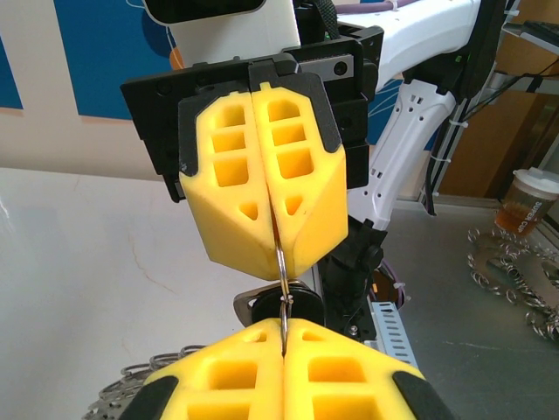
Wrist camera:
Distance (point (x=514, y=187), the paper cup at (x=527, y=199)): 36mm
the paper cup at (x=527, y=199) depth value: 706mm
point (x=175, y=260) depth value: 577mm
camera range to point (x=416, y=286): 590mm
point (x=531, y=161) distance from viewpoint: 989mm
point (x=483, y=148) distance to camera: 995mm
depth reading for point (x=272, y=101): 116mm
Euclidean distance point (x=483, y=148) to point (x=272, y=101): 1072mm
